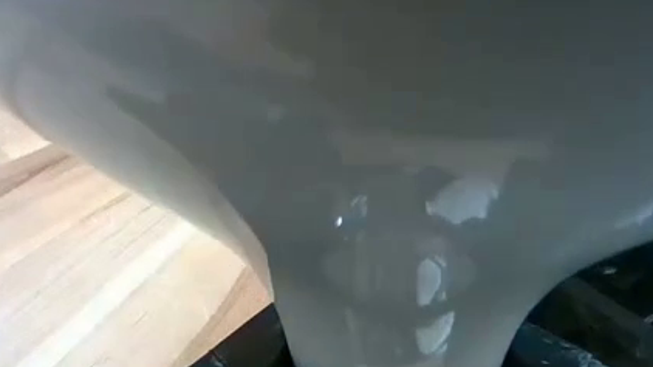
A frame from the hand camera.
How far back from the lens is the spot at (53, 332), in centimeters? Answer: 19.4 cm
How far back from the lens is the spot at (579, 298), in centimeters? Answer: 14.4 cm
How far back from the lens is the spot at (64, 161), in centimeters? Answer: 25.5 cm
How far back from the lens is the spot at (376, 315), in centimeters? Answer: 6.2 cm
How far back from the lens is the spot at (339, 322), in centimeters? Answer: 6.4 cm
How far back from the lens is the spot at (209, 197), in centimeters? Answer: 6.0 cm
